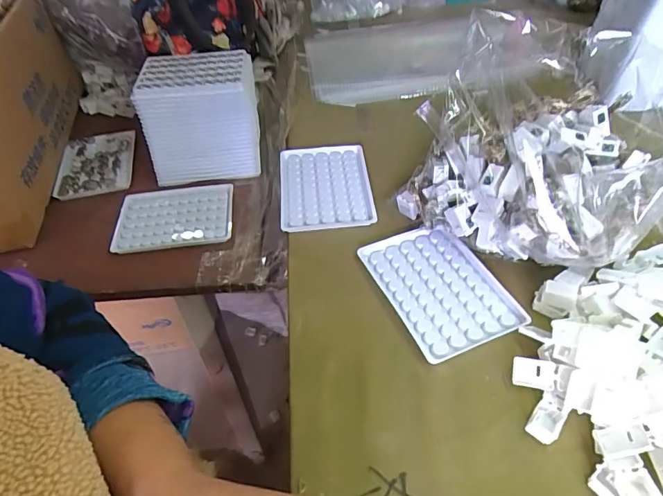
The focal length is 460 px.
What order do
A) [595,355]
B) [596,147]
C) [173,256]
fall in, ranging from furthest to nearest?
[173,256] > [596,147] > [595,355]

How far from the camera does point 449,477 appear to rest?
0.295 metres

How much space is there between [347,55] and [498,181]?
426 millimetres

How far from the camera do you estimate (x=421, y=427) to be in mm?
315

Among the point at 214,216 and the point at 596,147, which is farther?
the point at 214,216

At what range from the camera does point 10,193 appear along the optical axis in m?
0.476

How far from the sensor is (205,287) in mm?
466

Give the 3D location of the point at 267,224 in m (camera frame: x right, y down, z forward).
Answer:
(-0.071, -0.027, 0.507)

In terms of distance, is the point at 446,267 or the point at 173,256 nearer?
the point at 446,267

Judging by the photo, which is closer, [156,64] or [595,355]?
[595,355]

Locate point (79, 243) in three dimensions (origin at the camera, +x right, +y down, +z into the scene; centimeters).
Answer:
(-27.8, -0.5, 50.5)

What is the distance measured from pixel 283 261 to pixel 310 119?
23.2 centimetres

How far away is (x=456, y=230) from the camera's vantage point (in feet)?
1.315

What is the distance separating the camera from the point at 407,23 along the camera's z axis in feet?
2.358

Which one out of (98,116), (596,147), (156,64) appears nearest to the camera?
(596,147)

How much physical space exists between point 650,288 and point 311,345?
271 millimetres

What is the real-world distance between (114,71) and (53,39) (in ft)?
0.282

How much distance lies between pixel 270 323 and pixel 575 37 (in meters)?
0.977

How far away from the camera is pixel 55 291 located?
36.5 cm

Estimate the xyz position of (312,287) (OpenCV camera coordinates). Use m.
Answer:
(-0.017, 0.035, 0.402)

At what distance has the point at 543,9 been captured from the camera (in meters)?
0.814

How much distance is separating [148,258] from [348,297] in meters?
0.233

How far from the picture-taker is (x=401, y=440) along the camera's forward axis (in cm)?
30.9
